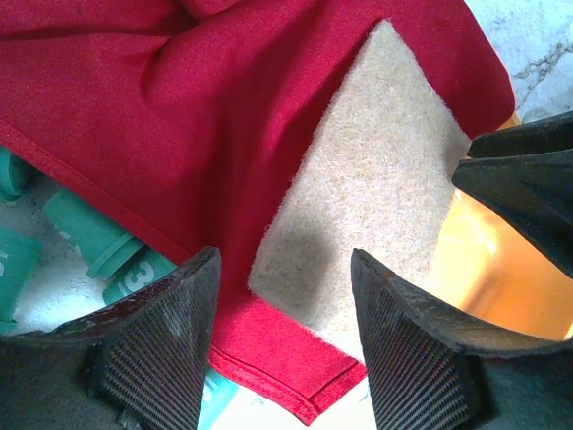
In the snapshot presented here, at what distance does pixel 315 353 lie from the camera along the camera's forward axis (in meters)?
0.18

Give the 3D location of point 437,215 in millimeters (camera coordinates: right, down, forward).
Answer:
(80, 0, 202)

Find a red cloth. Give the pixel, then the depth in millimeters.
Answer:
(172, 91), 187 millimeters

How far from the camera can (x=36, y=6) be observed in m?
0.17

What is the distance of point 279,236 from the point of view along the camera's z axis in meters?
0.15

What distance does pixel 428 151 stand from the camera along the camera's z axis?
0.20m

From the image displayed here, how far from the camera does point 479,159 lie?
0.20 m

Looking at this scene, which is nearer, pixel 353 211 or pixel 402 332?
pixel 402 332

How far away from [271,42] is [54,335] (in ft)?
0.54

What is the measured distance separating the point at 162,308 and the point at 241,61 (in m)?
0.14

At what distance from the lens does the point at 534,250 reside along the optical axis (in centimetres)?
28.9

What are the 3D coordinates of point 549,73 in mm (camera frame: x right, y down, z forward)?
(250, -134, 358)

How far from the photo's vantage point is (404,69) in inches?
7.60

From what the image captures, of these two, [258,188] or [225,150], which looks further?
[225,150]

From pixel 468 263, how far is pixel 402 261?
0.15 metres

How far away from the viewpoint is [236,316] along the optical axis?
6.60 inches

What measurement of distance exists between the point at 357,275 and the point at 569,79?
0.38m

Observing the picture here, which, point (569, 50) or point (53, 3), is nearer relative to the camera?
point (53, 3)
